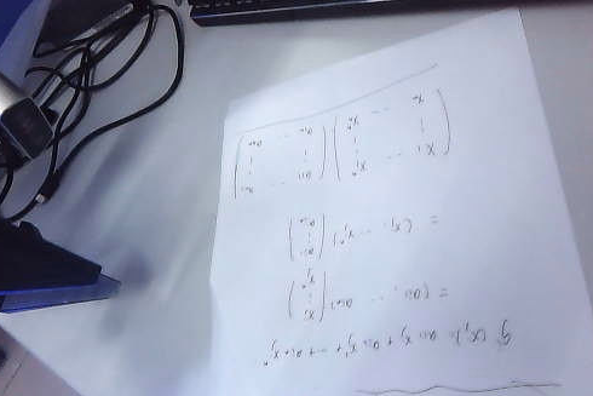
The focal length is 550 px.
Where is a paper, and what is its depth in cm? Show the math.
Location: (398, 286)
Endpoints: (213, 257), (577, 257)
Span in pixels = 577 - 213 = 364 px
Physical span ≈ 21.5 cm
Distance = focal length · physical span / span in pixels = 550 · 21.5 / 364 = 32.5 cm
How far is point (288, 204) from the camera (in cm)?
36.6
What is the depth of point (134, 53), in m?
0.527
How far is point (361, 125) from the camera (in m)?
0.363
